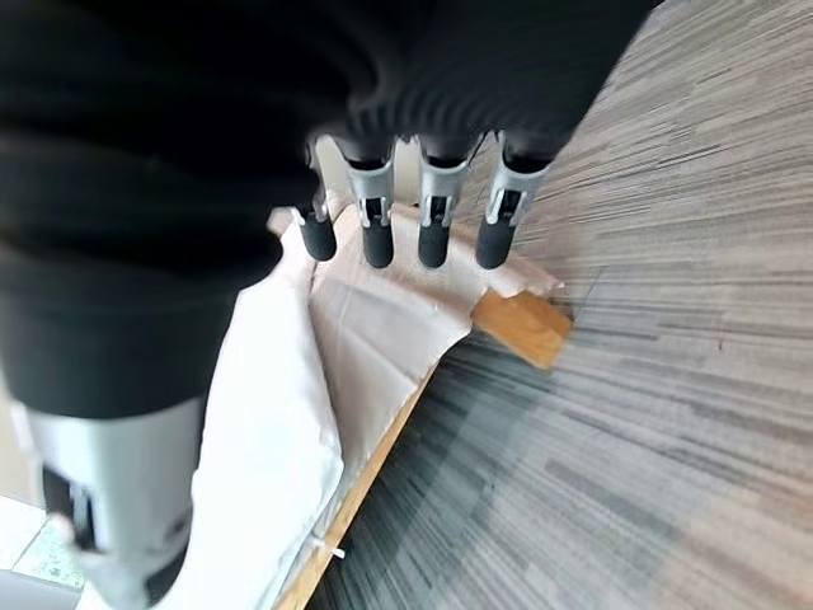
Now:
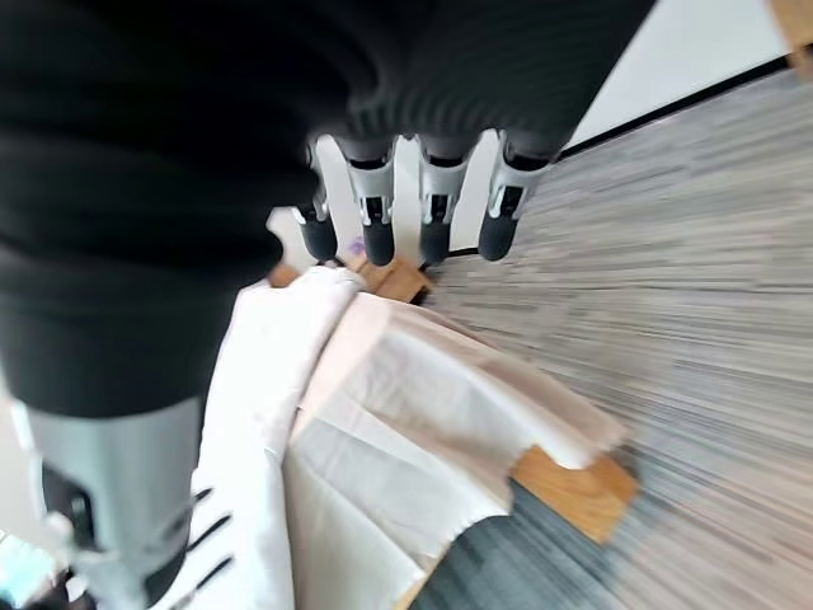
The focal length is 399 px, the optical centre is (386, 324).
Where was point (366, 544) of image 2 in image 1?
[373, 366]
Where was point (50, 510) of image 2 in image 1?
on the gripper
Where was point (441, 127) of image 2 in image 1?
on the gripper
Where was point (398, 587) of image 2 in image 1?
[399, 398]
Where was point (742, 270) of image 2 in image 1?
[646, 156]
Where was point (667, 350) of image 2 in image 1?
[594, 228]
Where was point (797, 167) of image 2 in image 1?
[687, 69]
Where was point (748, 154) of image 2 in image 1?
[654, 67]
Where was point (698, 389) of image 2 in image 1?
[613, 248]
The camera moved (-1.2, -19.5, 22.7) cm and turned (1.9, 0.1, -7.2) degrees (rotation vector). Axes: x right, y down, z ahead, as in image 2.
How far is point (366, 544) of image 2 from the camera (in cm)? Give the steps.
Match in image 1: (373, 366)
Lens distortion: small
Without the rotation = (373, 366) rotated by (-1.9, -0.1, 7.2) degrees = (366, 377)
Parallax in y = 377 - 544 = -167 px
Pixels from centre = 377 - 324 = 53 px
Depth = (focal length × move down - pixels from centre × move ahead) / parallax = (399 × (-19.5) - 53 × 22.7) / (-167) = (-7780.5 - 1203.1) / (-167) = -8983.6 / (-167) = 53.8 cm
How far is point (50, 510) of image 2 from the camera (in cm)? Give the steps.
Match in image 1: it moves with the camera, so can't triangulate
Depth ≈ 8.5 cm
